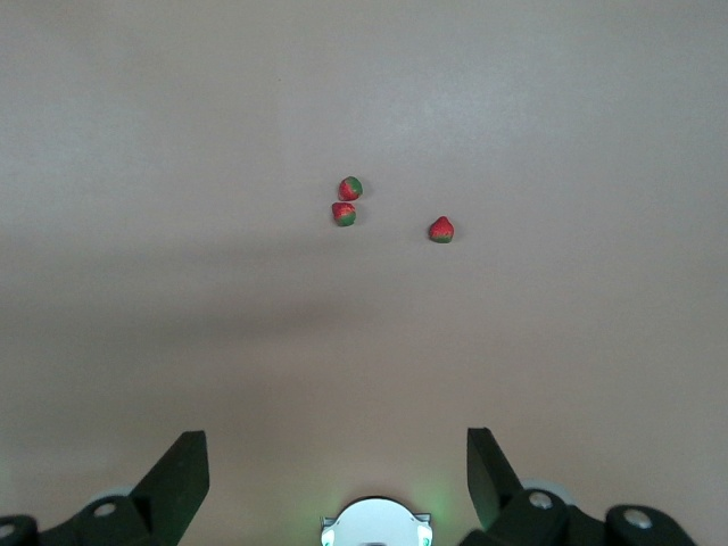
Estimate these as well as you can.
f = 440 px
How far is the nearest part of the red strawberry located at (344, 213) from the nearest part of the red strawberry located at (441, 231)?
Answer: About 105 mm
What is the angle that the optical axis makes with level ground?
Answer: About 75°
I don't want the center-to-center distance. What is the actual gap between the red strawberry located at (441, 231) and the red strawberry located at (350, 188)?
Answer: About 107 mm
